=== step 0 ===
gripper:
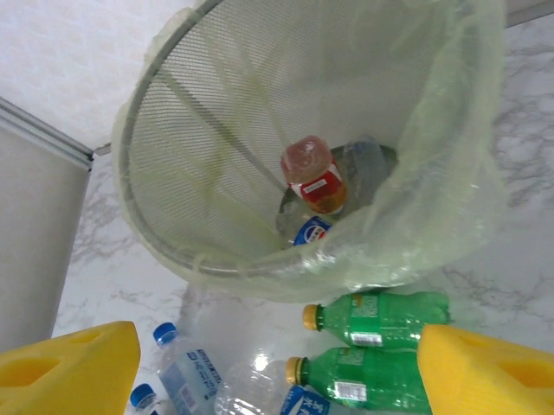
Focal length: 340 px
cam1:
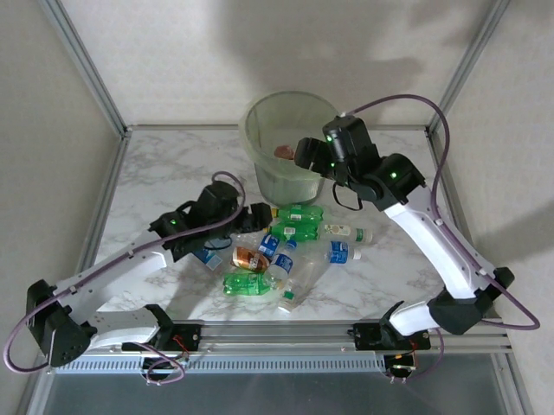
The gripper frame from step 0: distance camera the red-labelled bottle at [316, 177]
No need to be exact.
Roughly 0.37 m.
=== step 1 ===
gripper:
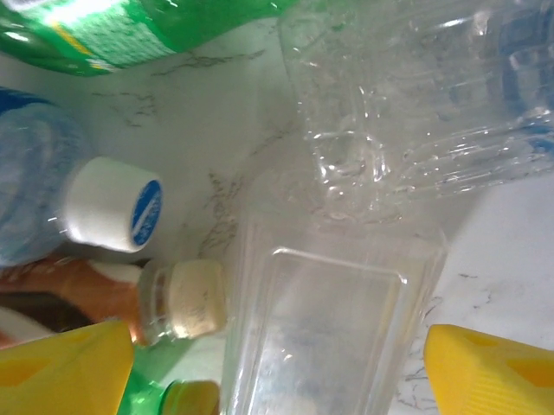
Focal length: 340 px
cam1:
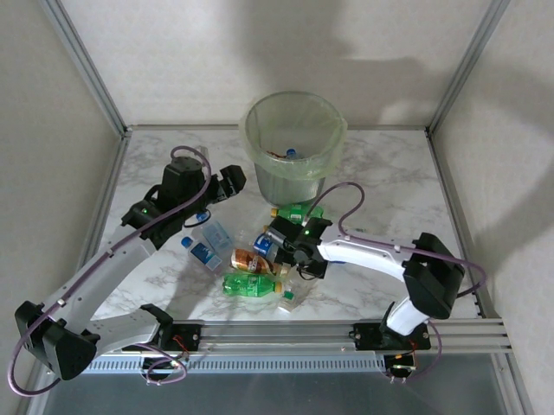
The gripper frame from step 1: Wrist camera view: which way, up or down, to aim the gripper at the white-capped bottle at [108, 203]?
Head up to aim at the white-capped bottle at [108, 203].
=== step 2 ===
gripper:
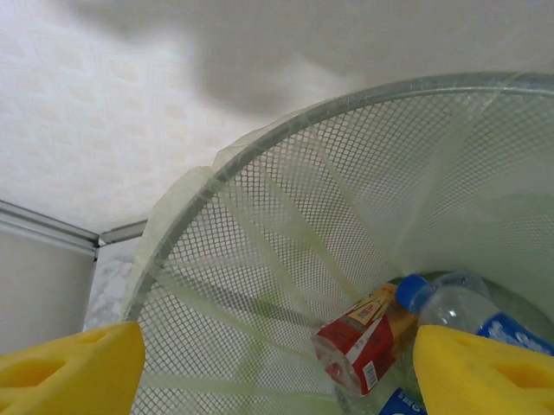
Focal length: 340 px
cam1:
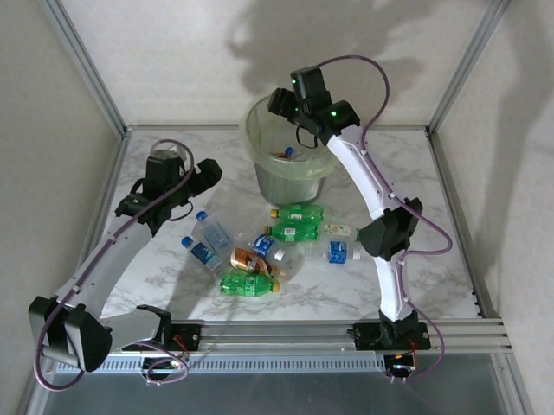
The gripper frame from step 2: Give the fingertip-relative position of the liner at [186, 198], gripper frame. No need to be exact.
About 0.05 m left, 0.00 m up and 0.09 m forward.
